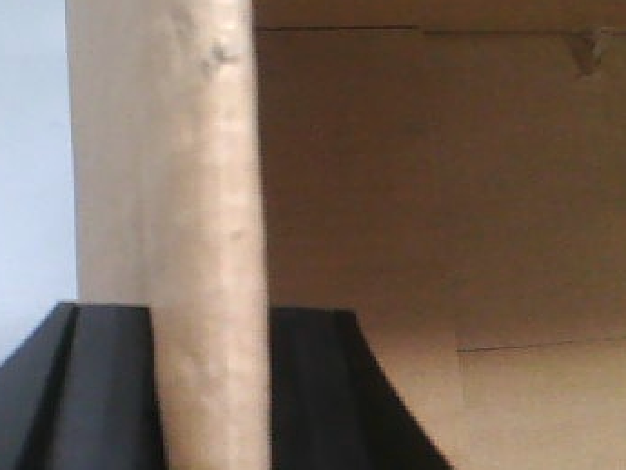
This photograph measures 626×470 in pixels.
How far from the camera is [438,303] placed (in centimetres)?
35.1

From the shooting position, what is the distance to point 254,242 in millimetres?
87

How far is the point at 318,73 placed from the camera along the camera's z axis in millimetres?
343

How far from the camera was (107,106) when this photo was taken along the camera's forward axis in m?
0.146

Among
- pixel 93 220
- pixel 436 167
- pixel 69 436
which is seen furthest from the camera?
pixel 436 167

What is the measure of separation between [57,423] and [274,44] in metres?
0.267

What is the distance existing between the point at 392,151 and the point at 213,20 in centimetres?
26.7

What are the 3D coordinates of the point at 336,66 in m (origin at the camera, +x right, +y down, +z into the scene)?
(0.009, -0.065, 0.347)

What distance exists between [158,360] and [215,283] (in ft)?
0.052

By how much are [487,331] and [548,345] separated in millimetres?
27

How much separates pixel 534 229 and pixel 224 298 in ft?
0.986

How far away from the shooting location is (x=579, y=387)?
0.369 meters

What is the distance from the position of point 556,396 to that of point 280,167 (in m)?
0.137

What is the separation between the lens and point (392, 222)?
1.137 feet

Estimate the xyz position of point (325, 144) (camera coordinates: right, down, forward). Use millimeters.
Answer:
(5, -34, 340)

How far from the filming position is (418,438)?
0.092m

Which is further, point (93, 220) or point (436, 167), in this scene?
point (436, 167)

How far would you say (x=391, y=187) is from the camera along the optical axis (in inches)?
13.72

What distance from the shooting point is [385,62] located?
0.356 m

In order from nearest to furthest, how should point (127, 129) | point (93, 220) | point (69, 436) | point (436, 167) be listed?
point (69, 436) < point (127, 129) < point (93, 220) < point (436, 167)

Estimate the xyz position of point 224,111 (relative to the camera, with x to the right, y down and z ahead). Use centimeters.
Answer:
(-0.9, -1.2, 8.7)

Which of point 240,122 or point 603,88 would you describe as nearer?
point 240,122

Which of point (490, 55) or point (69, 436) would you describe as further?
point (490, 55)
